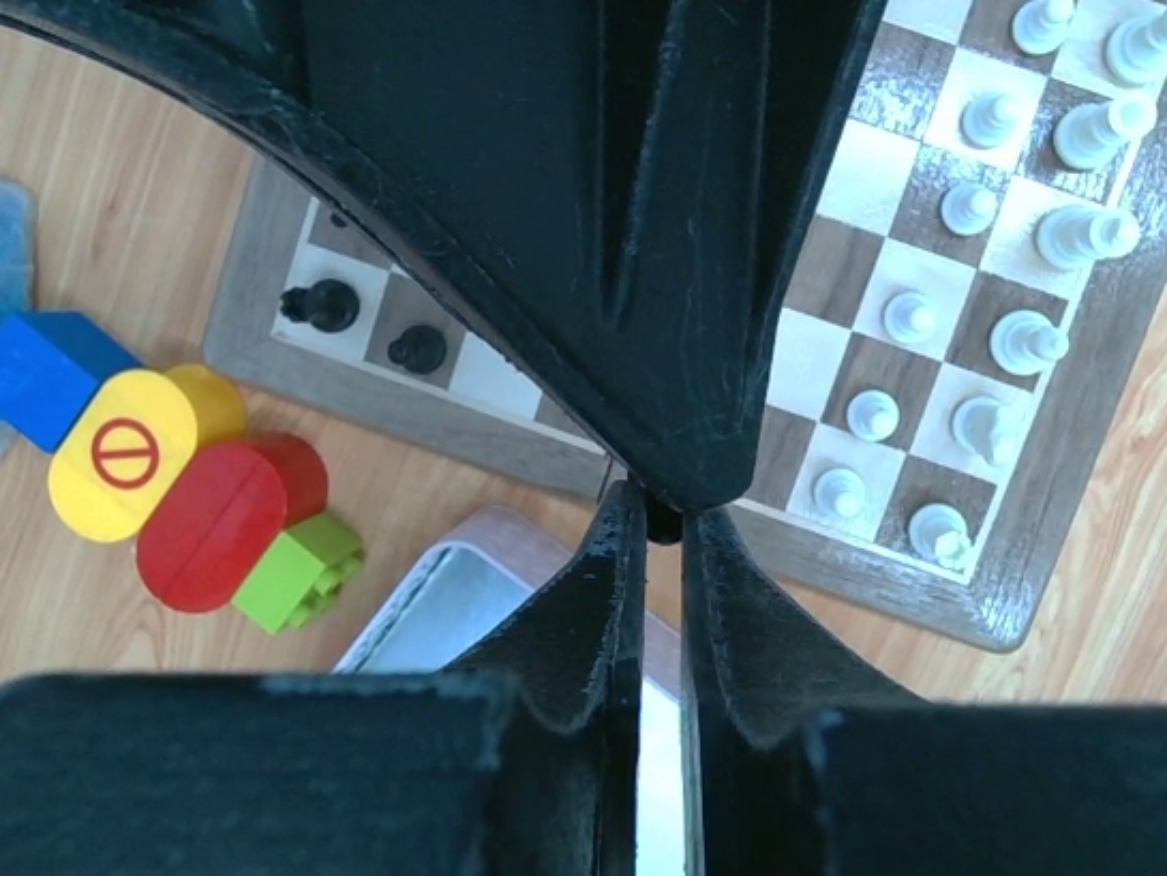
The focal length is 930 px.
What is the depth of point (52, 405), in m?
0.306
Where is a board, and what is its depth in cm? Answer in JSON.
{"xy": [474, 408], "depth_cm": 30.2}
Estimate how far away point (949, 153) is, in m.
0.284
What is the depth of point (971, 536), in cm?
29.2
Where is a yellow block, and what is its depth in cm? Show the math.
Location: (157, 416)
Edges: (59, 515), (210, 373)
Span in the image = √((210 − 59)² + (515 − 373)²) = 207 px
Real span ≈ 6.8 cm
Depth = focal length × real span / span in the image = 930 × 6.8 / 207 = 30.6 cm
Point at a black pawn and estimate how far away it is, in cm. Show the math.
Location: (322, 305)
Edges: (286, 291), (357, 315)
Span in the image = √((357 − 286)² + (315 − 291)²) = 75 px
Real span ≈ 2.4 cm
Depth = focal length × real span / span in the image = 930 × 2.4 / 75 = 29.8 cm
